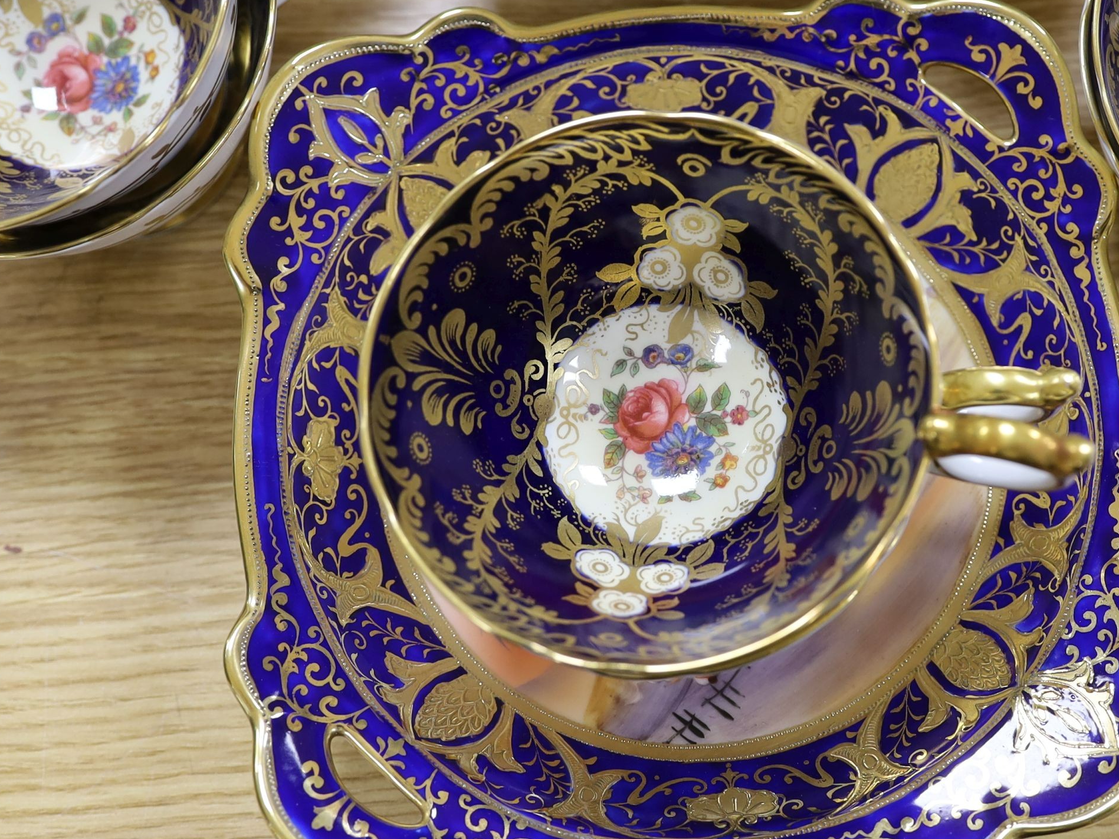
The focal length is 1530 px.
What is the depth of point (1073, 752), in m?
0.276
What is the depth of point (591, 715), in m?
0.280
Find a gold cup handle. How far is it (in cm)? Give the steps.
Pixel: (1005, 429)
Endpoints: (922, 420), (1090, 441)
Span in the image = sqrt((1090 - 922)^2 + (441 - 420)^2) = 169 px
Real span ≈ 2.7 cm
Depth = focal length * real span / span in the image = 1530 * 2.7 / 169 = 24.4 cm
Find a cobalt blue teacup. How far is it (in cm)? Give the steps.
Pixel: (670, 394)
Endpoints: (357, 389), (1074, 394)
Span in the image = sqrt((1074 - 357)^2 + (394 - 389)^2) = 717 px
Real span ≈ 13.2 cm
Depth = focal length * real span / span in the image = 1530 * 13.2 / 717 = 28.2 cm
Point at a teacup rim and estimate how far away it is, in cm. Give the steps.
Pixel: (632, 666)
Endpoints: (361, 427), (939, 385)
Span in the image = sqrt((939 - 361)^2 + (427 - 385)^2) = 580 px
Real span ≈ 9.8 cm
Depth = focal length * real span / span in the image = 1530 * 9.8 / 580 = 25.9 cm
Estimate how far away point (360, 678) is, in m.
0.278
